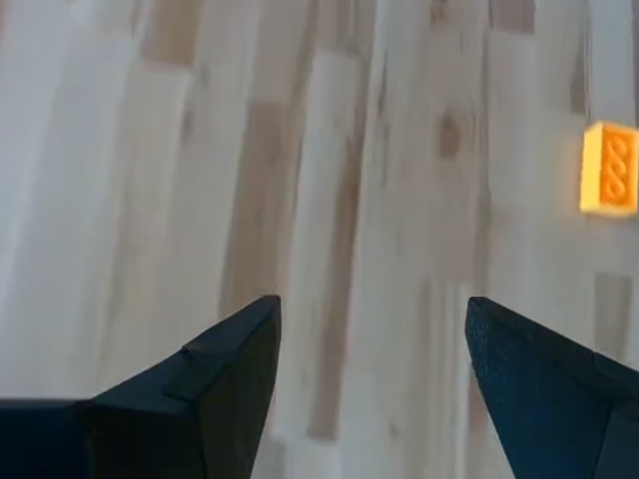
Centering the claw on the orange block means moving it 191 millimetres to the right and 19 millimetres up.
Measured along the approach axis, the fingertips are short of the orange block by 230 millimetres.
